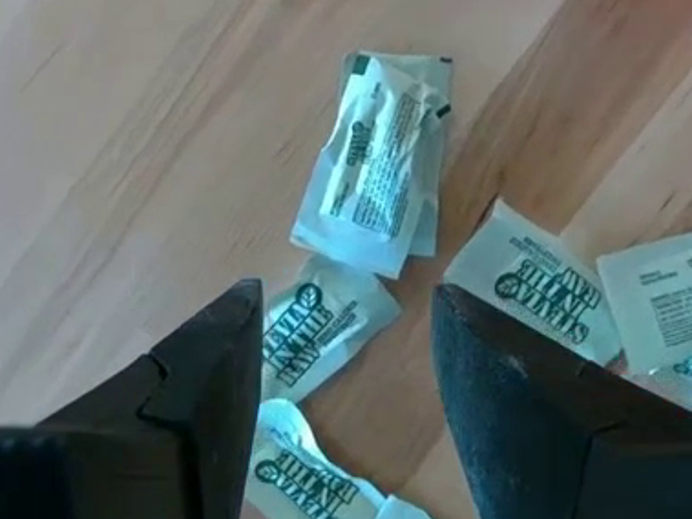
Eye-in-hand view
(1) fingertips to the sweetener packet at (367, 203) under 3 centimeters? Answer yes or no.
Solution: no
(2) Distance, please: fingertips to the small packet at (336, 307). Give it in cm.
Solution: approx. 7.7 centimeters
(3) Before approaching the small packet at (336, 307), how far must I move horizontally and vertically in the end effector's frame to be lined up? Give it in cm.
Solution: right: 0.1 centimeters, down: 3.6 centimeters
